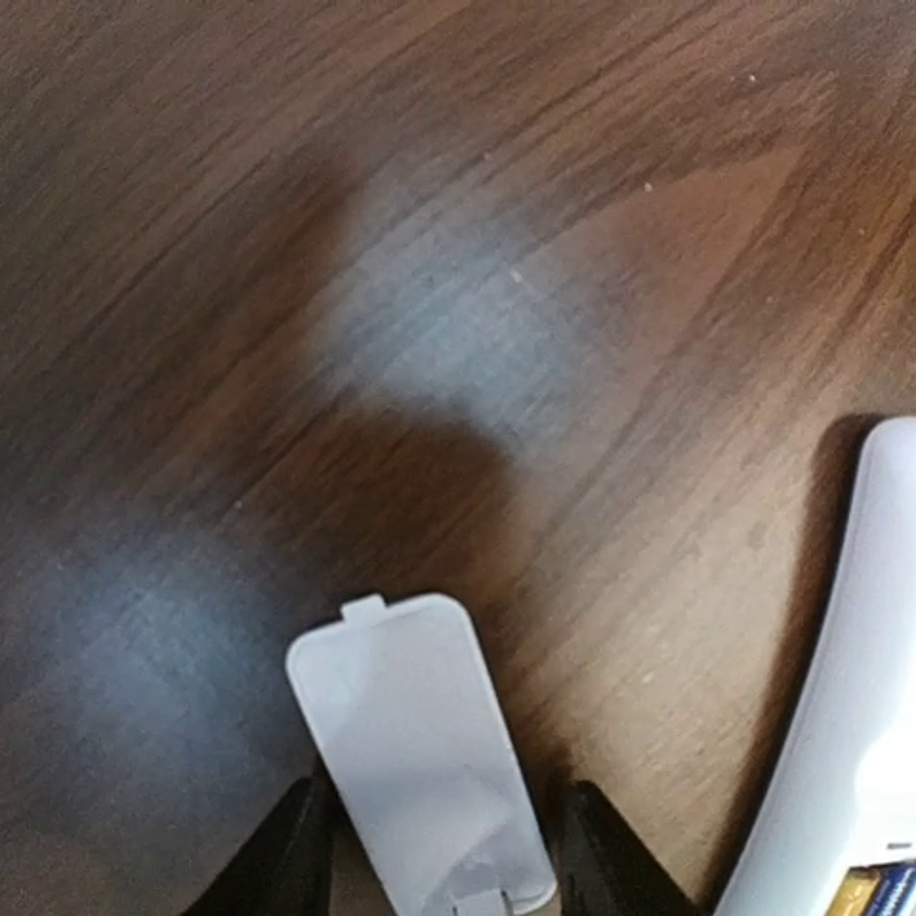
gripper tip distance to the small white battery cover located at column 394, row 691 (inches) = 1
